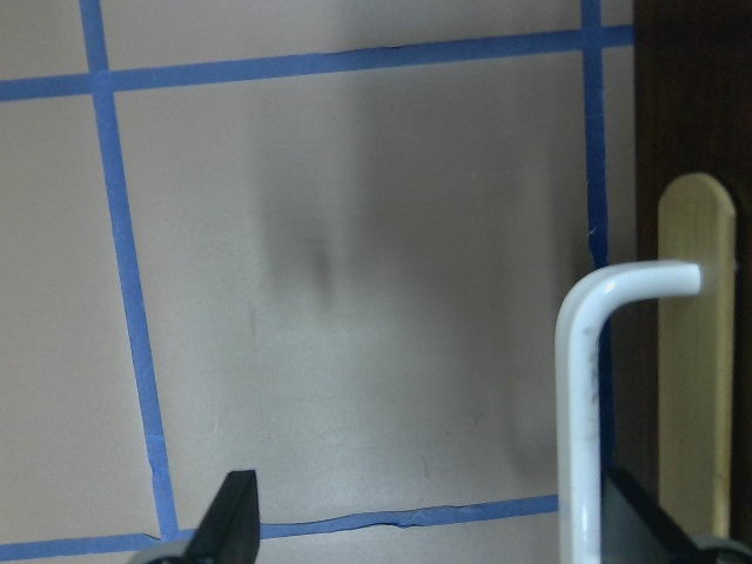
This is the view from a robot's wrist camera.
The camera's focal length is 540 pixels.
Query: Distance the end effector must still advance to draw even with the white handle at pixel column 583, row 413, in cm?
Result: approx. 1.4cm
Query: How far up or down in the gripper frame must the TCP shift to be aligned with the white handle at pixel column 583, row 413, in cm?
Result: up 1.5cm
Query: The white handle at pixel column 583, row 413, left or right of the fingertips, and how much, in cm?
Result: right 5.2cm
